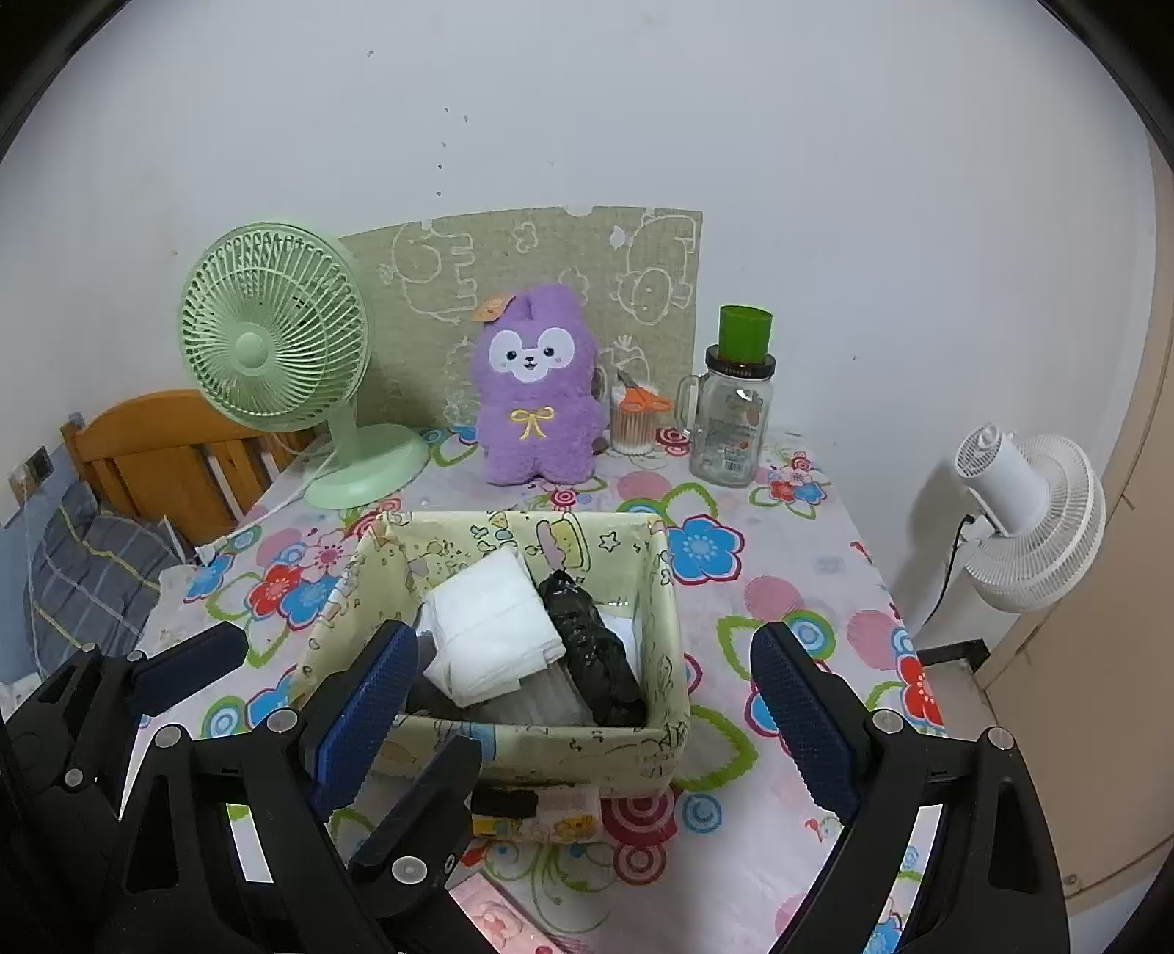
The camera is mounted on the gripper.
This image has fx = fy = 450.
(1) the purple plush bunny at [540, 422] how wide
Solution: 12.1cm
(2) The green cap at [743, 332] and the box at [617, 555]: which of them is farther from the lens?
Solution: the green cap
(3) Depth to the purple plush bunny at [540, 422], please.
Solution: 45.1cm
